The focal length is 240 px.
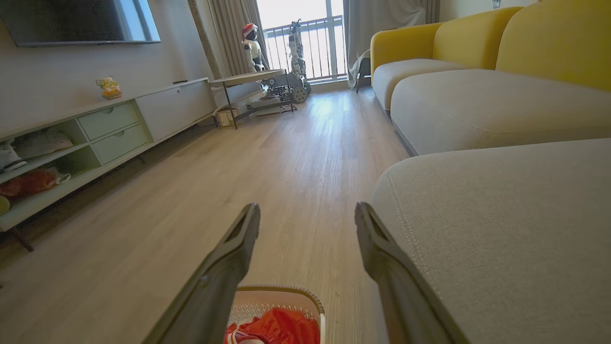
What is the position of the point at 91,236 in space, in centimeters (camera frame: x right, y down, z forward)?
(-96.6, 29.6, 104.8)

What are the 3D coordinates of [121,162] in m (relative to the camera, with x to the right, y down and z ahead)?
(-1.140, -0.055, 1.463)

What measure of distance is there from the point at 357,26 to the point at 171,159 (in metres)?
2.944

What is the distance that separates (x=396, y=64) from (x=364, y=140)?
3.380 ft

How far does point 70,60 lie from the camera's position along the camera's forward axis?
5.001ft

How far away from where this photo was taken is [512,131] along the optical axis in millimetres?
553

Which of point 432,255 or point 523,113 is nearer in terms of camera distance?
point 432,255

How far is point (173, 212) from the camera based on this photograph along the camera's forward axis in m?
1.119

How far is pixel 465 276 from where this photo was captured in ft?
0.780

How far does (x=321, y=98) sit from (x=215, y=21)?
1.763 metres

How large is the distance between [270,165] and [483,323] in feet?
4.283

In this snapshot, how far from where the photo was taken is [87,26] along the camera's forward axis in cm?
162.7

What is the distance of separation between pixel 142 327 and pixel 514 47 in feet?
6.304

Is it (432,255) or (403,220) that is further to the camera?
(403,220)

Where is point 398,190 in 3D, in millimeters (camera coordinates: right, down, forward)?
(167, 34, 419)

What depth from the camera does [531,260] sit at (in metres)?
0.225

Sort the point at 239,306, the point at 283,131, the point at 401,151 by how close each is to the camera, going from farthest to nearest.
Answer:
1. the point at 283,131
2. the point at 401,151
3. the point at 239,306

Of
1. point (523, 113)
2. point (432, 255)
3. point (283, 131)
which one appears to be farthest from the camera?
point (283, 131)

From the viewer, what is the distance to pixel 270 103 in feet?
8.899

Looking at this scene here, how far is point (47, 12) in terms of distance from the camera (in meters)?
1.387

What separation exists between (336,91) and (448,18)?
1559 mm

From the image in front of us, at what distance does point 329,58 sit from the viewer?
3.716 meters

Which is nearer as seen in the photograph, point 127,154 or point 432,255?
point 432,255
